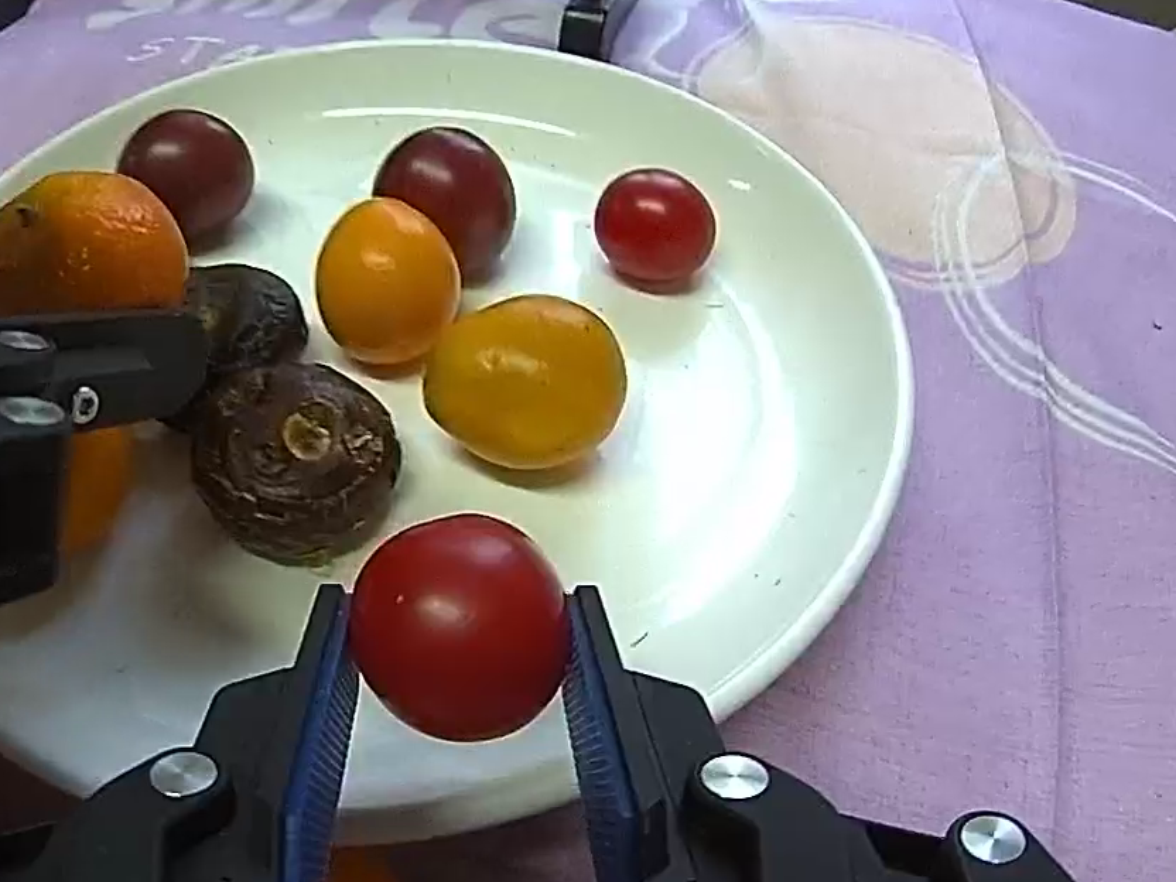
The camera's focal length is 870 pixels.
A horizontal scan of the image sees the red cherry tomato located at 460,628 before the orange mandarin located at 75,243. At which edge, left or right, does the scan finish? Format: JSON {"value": "left"}
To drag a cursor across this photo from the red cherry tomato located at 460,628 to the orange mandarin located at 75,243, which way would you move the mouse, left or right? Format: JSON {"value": "left"}
